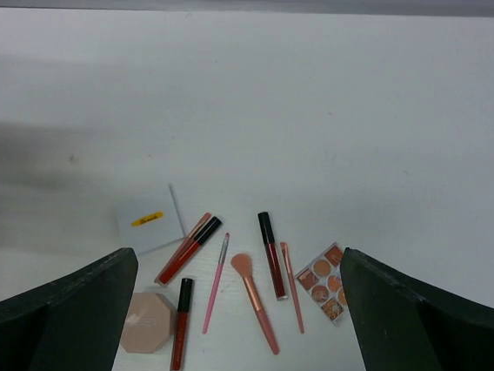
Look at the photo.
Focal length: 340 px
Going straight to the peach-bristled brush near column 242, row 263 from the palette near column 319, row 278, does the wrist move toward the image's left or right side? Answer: left
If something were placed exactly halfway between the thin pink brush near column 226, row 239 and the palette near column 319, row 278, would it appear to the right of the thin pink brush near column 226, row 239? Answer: yes
